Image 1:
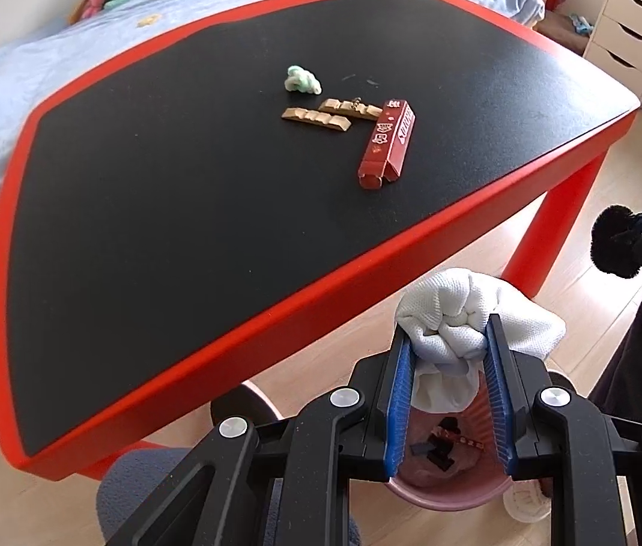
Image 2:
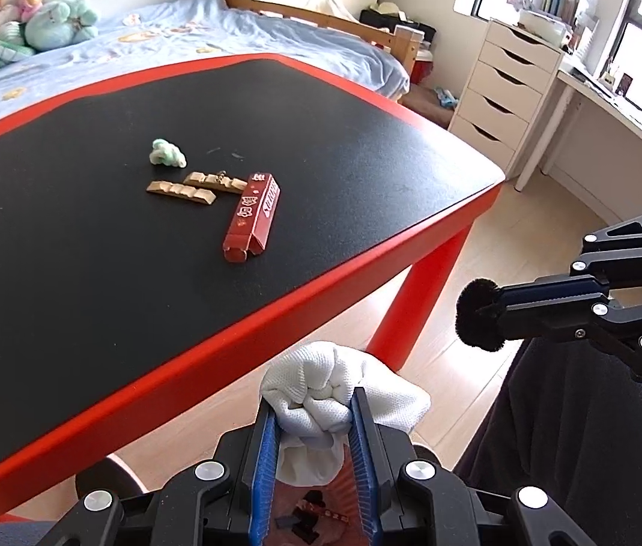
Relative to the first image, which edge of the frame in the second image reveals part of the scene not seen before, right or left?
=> right
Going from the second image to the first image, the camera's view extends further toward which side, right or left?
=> left
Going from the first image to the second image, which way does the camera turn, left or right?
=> right
